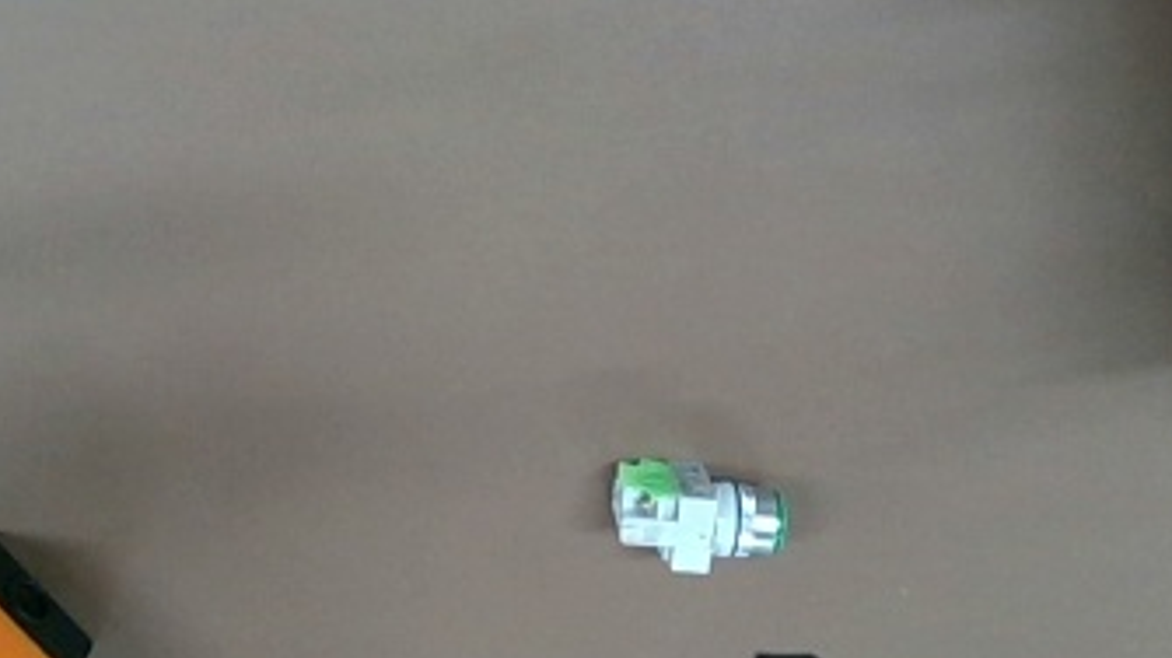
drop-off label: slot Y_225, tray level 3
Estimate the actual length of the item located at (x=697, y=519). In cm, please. 6.9
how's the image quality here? blurry and low-res, with soft dim light
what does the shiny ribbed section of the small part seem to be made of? silvery metal, by the look of it
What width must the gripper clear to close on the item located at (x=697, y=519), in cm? 4.3
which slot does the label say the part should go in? it should go in slot Y_225.
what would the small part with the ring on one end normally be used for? it looks like a push button switch or a fitting, the kind used as a component in a machine or control panel.
